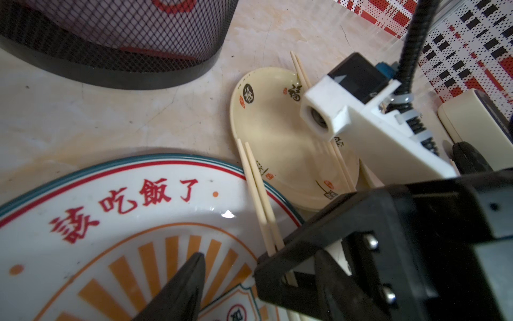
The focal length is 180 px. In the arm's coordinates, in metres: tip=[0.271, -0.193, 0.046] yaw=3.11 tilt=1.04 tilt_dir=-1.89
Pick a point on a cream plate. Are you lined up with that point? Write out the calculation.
Cream plate: pixel (98, 235)
Spot straight below the gripper: (240, 261)
Error right in the image ≈ -0.078 m
Error up in the image ≈ 0.011 m
Image right, in the arm's axes = (cos(yaw), sin(yaw)) = (cos(3.11), sin(3.11)) = (-1.000, 0.032)
Image up, in the arm's axes = (-sin(yaw), cos(yaw)) = (-0.032, -1.000)
Move = error right × image right + error up × image up = -0.078 × (-1.000, 0.032) + 0.011 × (-0.032, -1.000) = (0.078, -0.013) m
Target = tip + move = (0.271, -0.193) + (0.078, -0.013) = (0.349, -0.206) m
Length of the move = √(0.078² + (-0.013)²) = 0.079 m
Lined up (within 0.02 m)? 0.079 ≥ 0.02, so no
